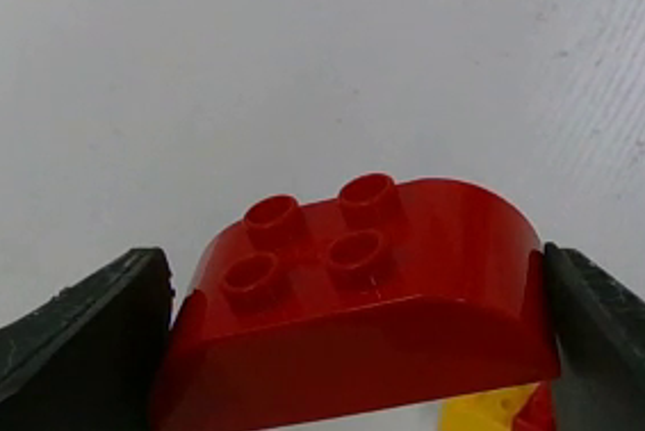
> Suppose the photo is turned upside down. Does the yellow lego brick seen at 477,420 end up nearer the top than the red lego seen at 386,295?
yes
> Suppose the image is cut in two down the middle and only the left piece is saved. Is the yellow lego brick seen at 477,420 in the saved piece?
no
